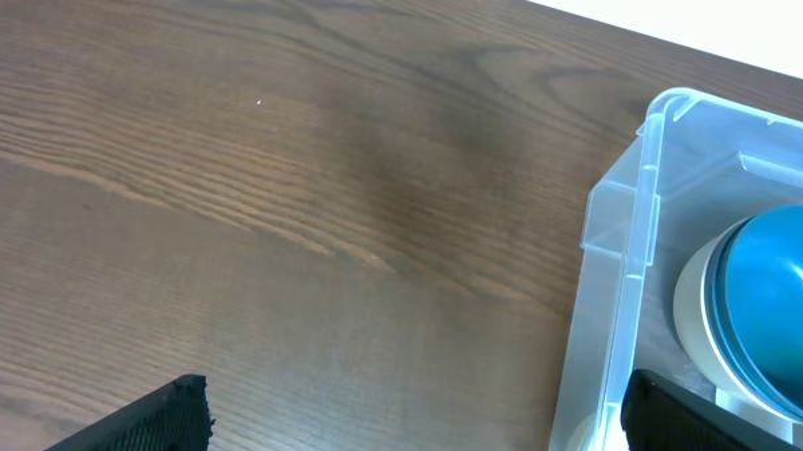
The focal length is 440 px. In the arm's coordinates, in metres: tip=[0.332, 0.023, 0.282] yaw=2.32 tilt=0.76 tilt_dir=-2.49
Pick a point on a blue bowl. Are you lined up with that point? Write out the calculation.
Blue bowl: at (771, 289)
Where the gripper would land if lowered vertically: (372, 380)
Error right in the picture ≈ 0.349 m
Error up in the picture ≈ 0.078 m
Picture right, in the arm's axes = (cos(yaw), sin(yaw)) = (cos(2.32), sin(2.32)) = (-0.681, 0.732)
Picture up, in the arm's axes = (-sin(yaw), cos(yaw)) = (-0.732, -0.681)
Move = error right * picture right + error up * picture up = 0.349 * (-0.681, 0.732) + 0.078 * (-0.732, -0.681) = (-0.295, 0.202) m
New position = tip + move = (0.332, 0.023) + (-0.295, 0.202) = (0.037, 0.225) m
Length of the move = sqrt((-0.295)^2 + 0.202^2) = 0.358 m
Lined up (within 0.02 m)? 0.358 >= 0.02, so no
